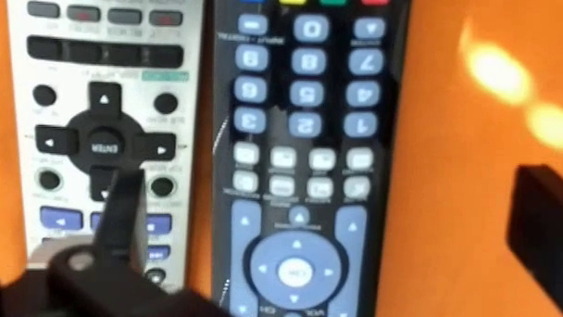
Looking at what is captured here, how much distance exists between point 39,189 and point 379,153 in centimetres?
9.6

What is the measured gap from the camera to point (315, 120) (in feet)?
0.58

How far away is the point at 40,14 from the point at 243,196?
0.07 m

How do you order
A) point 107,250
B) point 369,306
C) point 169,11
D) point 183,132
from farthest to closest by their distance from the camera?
1. point 369,306
2. point 183,132
3. point 169,11
4. point 107,250

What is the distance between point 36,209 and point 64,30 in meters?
0.06

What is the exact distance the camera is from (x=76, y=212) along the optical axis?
0.634 feet

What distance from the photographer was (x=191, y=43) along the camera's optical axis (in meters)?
0.17

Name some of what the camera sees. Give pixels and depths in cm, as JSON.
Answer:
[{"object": "silver-grey remote", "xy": [107, 13], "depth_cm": 16.2}, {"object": "black remote", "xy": [311, 79], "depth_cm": 17.2}]

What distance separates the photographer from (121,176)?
0.15m

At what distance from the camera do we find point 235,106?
6.94 inches

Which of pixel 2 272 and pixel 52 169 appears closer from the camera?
pixel 52 169

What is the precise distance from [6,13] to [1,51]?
1.1 centimetres

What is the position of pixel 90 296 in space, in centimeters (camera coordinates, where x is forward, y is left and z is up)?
(10.5, 3.0, -2.1)

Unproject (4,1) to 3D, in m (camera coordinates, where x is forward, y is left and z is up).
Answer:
(0.172, 0.074, 0.042)

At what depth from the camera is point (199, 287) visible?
0.730 feet

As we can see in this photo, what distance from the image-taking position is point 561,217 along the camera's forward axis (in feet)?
0.48

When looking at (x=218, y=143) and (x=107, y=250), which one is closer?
(x=107, y=250)

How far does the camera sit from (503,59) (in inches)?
7.87
